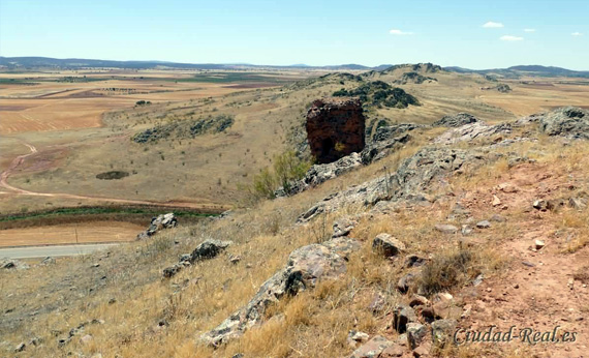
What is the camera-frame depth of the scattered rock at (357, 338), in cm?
651.2
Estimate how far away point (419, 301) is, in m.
6.809
